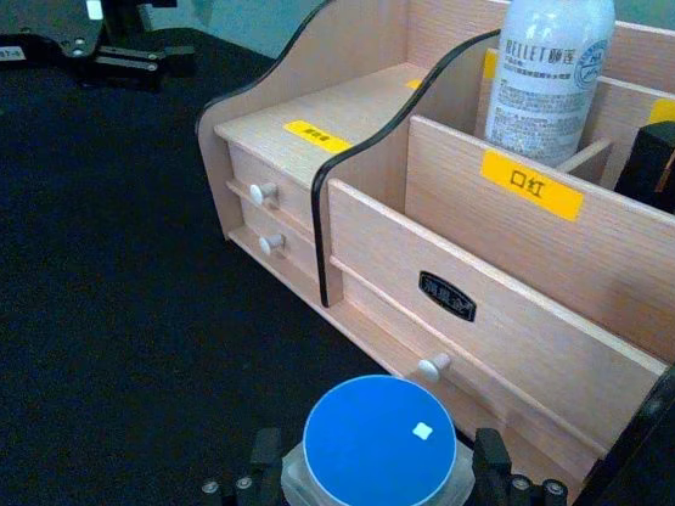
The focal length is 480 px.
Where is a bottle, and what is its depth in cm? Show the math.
Pixel: (555, 41)
Edges: (499, 60), (595, 86)
Span in the image = √((595 - 499)² + (86 - 60)²) = 99 px
Real span ≈ 4.2 cm
Depth = focal length · real span / span in the image = 480 · 4.2 / 99 = 20.4 cm
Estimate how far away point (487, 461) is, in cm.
14.7
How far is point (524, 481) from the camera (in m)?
0.137
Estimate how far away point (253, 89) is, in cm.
30.1
